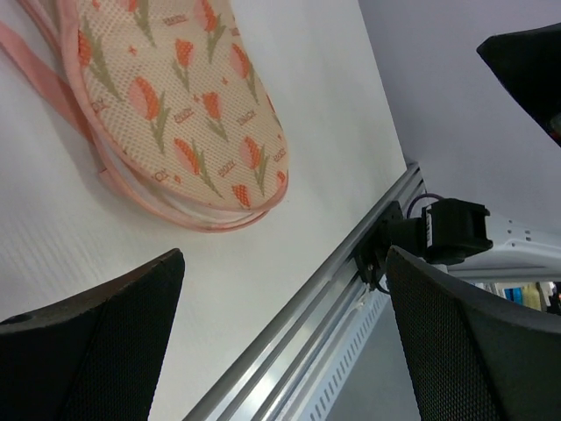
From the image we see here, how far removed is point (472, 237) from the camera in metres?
0.451

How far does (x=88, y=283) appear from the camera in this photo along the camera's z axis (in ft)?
0.707

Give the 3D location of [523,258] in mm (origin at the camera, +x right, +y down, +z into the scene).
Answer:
(344, 67, 490)

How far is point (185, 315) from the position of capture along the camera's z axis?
0.268 metres

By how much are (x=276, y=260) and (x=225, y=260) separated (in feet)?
0.231

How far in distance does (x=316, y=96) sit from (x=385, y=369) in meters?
0.416

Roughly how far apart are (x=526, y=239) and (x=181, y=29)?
1.623 feet

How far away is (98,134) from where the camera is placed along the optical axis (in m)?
0.213

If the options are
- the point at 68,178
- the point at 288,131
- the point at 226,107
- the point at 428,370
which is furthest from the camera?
the point at 288,131

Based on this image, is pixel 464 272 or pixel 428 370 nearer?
pixel 428 370

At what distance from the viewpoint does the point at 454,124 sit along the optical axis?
27.97 inches

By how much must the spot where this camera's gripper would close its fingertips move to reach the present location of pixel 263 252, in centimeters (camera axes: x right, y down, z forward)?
(-2.1, 2.2, 19.8)

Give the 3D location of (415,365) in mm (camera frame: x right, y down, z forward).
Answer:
(44, 51, 114)

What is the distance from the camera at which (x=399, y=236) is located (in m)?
0.516

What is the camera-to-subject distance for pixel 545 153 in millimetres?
653

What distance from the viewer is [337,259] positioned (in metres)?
0.459

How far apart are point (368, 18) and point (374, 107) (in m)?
0.211

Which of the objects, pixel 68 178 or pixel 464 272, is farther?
pixel 464 272

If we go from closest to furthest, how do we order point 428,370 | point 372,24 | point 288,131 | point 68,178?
point 428,370, point 68,178, point 288,131, point 372,24

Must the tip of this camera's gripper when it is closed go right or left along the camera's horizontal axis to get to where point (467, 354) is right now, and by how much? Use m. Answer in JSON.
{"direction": "right", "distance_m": 0.045}

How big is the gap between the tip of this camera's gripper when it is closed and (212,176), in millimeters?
134

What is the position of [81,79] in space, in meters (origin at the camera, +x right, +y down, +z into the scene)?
(-0.123, -0.081, 0.206)

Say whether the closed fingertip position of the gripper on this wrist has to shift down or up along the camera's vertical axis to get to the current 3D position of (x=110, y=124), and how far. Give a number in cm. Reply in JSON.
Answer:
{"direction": "up", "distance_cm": 7.4}

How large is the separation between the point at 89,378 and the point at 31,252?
0.154 m

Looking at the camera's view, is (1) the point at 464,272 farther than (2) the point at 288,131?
Yes

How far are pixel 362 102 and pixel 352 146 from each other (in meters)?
0.110

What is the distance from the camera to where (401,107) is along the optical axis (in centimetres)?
74.7
